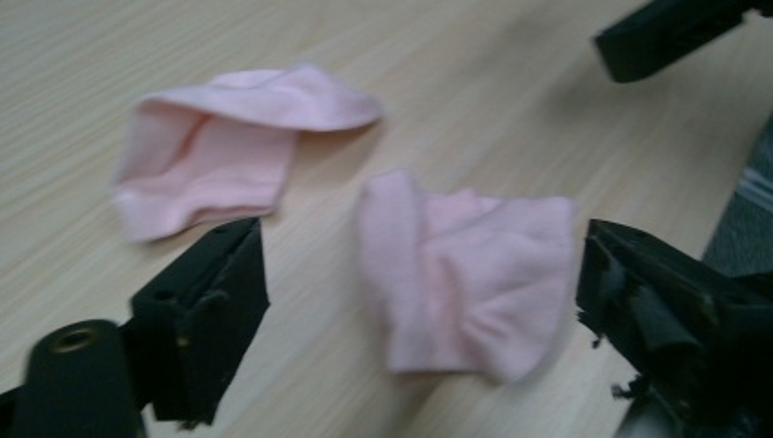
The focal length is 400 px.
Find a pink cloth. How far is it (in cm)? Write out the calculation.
Pixel: (208, 156)
Edge pixels: (116, 172), (380, 113)
Size in the image = √((380 - 116)² + (172 - 113)²) = 271 px
Actual size ≈ 12.4 cm
Depth = focal length × actual size / size in the image = 400 × 12.4 / 271 = 18.3 cm
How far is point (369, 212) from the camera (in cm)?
16.2
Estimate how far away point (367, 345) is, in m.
0.16
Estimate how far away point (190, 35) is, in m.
0.25
